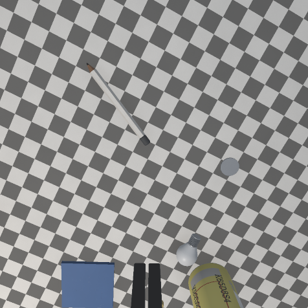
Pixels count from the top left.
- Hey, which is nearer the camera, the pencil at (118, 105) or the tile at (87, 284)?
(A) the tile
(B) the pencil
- B
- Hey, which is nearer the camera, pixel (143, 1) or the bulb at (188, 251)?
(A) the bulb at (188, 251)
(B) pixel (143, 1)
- B
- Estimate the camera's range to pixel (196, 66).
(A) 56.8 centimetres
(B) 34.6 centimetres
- B
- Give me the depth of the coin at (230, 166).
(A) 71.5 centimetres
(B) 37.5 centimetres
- B
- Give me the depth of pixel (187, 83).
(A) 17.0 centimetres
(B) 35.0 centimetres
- B
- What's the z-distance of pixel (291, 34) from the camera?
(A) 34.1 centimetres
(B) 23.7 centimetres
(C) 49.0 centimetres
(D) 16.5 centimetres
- A
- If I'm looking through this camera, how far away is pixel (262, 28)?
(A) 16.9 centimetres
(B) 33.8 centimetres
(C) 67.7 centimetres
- B
